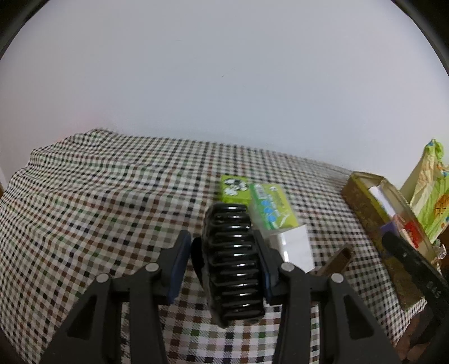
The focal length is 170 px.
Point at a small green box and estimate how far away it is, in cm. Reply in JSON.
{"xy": [234, 188], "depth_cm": 19.2}
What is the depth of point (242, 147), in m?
0.345
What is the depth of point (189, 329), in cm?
10.3
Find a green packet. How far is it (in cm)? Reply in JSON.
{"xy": [268, 198], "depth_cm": 19.5}
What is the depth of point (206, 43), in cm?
22.0
